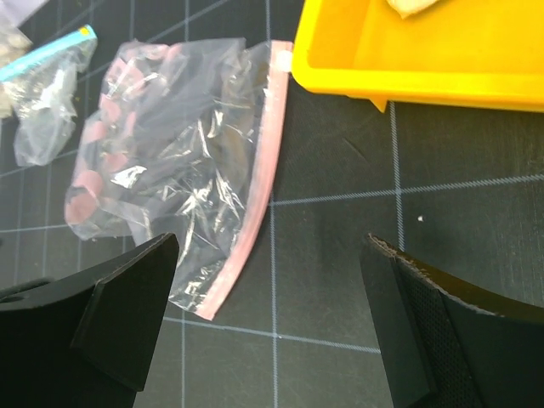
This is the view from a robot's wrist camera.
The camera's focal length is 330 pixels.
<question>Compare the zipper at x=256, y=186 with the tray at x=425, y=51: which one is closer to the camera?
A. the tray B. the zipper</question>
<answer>A. the tray</answer>
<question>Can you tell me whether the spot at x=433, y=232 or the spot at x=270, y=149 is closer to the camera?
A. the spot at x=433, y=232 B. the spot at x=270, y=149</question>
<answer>A. the spot at x=433, y=232</answer>
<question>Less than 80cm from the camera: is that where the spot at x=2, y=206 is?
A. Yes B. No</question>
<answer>A. Yes</answer>
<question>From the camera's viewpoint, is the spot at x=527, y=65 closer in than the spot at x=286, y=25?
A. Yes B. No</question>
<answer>A. Yes</answer>
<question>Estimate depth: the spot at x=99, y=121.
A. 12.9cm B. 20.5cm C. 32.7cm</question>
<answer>C. 32.7cm</answer>
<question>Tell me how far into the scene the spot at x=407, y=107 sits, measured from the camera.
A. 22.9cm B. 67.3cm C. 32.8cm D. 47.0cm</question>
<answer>A. 22.9cm</answer>
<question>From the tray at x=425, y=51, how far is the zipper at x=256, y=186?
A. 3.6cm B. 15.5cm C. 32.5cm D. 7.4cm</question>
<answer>B. 15.5cm</answer>
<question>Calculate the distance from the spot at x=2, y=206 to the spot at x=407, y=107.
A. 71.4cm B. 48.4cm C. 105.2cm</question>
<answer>A. 71.4cm</answer>
